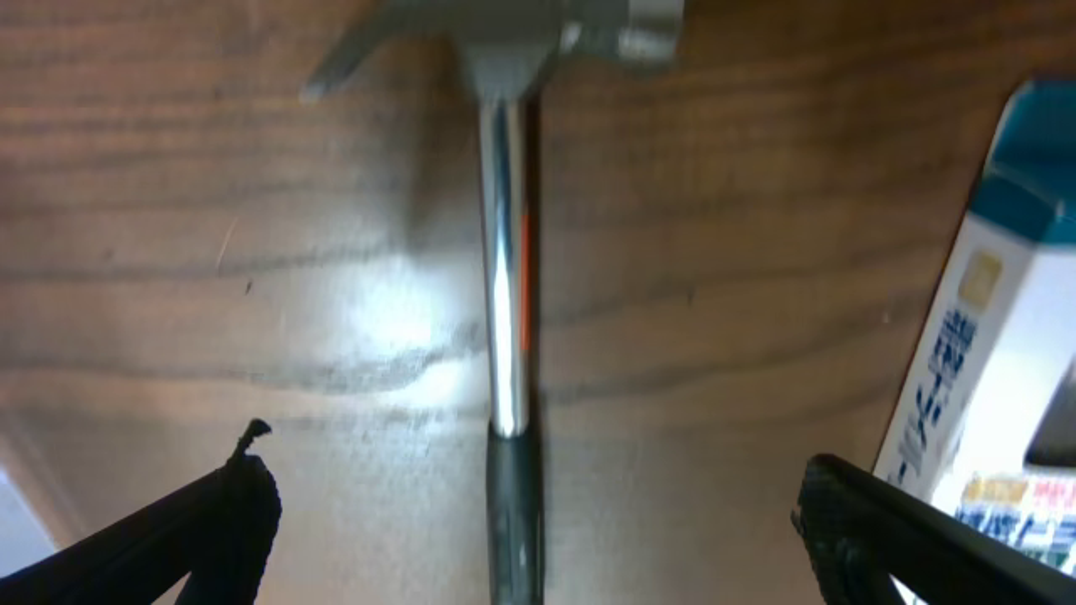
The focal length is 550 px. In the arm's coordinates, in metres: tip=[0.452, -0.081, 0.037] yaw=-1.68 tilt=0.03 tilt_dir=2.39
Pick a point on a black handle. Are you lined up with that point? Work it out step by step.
Black handle: pixel (513, 461)
Going straight down, the gripper lands at: (536, 367)
Gap right in the picture ≈ -0.006 m
Gap up in the picture ≈ -0.028 m
Picture right, in the arm's axes = (cos(yaw), sin(yaw)) = (cos(-1.68), sin(-1.68)) = (-0.109, -0.994)
Picture up, in the arm's axes = (-sin(yaw), cos(yaw)) = (0.994, -0.109)
Move = gap right × picture right + gap up × picture up = -0.006 × (-0.109, -0.994) + (-0.028) × (0.994, -0.109) = (-0.027, 0.009) m
Target = tip + move = (0.452, -0.081) + (-0.027, 0.009) = (0.425, -0.072) m
Distance to move = √((-0.027)² + 0.009²) = 0.028 m
Lined up (within 0.02 m)? 0.028 ≥ 0.02, so no
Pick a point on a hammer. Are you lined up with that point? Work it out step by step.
Hammer: pixel (513, 36)
Going straight down, the gripper lands at: (536, 367)
Gap right in the picture ≈ -0.005 m
Gap up in the picture ≈ 0.073 m
Picture right, in the arm's axes = (cos(yaw), sin(yaw)) = (cos(-1.68), sin(-1.68)) = (-0.109, -0.994)
Picture up, in the arm's axes = (-sin(yaw), cos(yaw)) = (0.994, -0.109)
Move = gap right × picture right + gap up × picture up = -0.005 × (-0.109, -0.994) + 0.073 × (0.994, -0.109) = (0.073, -0.003) m
Target = tip + move = (0.452, -0.081) + (0.073, -0.003) = (0.525, -0.084) m
Distance to move = √(0.073² + (-0.003)²) = 0.073 m
Lined up (within 0.02 m)? 0.073 ≥ 0.02, so no
